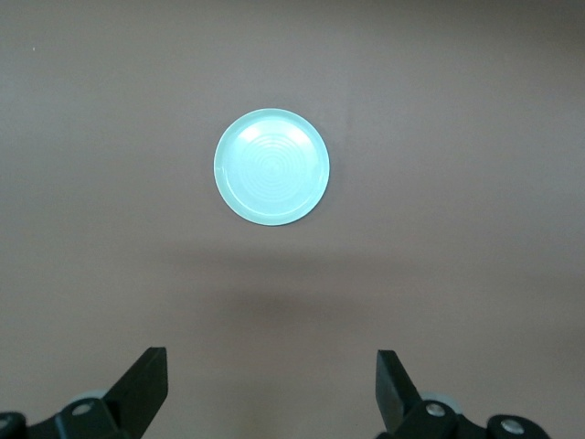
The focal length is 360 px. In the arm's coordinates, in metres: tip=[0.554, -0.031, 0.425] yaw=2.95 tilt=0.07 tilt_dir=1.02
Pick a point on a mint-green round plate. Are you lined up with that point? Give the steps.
Mint-green round plate: at (271, 164)
Spot straight below the gripper: (295, 222)
Offset right in the image ≈ -0.038 m
Offset up in the image ≈ 0.096 m
Image right, in the arm's axes = (cos(yaw), sin(yaw)) = (cos(2.95), sin(2.95)) = (-0.982, 0.190)
Image up, in the arm's axes = (-sin(yaw), cos(yaw)) = (-0.190, -0.982)
Move = offset right × image right + offset up × image up = -0.038 × (-0.982, 0.190) + 0.096 × (-0.190, -0.982) = (0.019, -0.101) m
Target = tip + move = (0.554, -0.031) + (0.019, -0.101) = (0.573, -0.132) m
Distance to move = √(0.019² + (-0.101)²) = 0.103 m
Lined up (within 0.02 m)? 0.103 ≥ 0.02, so no
